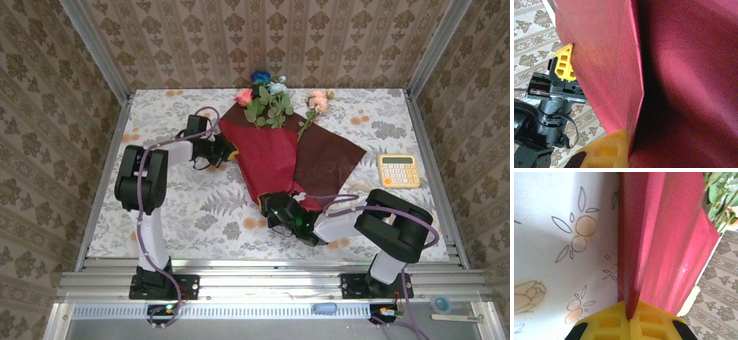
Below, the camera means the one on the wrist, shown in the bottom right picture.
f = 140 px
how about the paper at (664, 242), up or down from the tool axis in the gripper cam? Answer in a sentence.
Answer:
To point right at the paper at (664, 242), the image-frame shift for the gripper is up.
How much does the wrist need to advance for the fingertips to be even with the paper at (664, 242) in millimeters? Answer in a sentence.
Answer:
The along-axis distance from the fingertips to the paper at (664, 242) works out to 55 millimeters.
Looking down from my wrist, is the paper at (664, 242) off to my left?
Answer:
No
